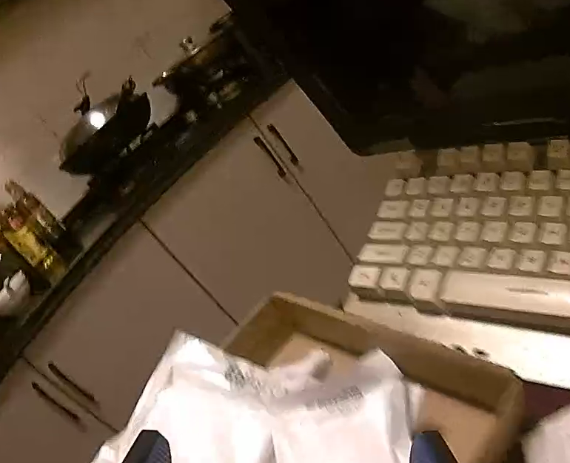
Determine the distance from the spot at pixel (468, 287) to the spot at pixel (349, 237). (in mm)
1067 mm
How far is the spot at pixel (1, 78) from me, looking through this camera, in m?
1.167 m
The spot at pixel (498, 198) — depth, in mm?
262 mm
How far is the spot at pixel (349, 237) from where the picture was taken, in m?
1.305 m
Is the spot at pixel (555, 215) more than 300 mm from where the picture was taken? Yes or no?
no
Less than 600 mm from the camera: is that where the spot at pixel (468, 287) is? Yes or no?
yes
